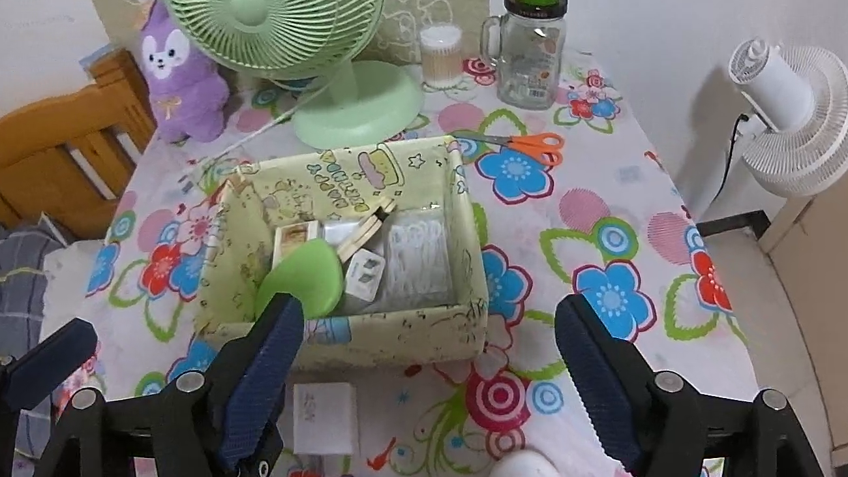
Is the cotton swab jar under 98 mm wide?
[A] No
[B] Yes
[B]
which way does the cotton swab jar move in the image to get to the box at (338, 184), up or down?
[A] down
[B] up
[A]
